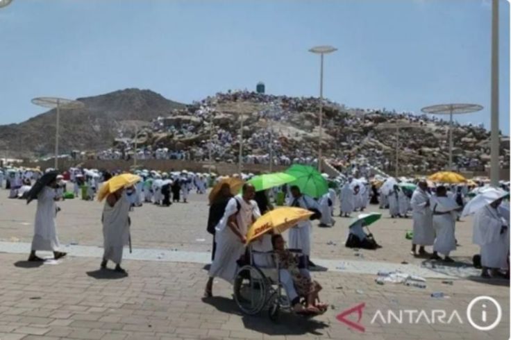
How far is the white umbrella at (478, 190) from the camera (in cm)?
957.0
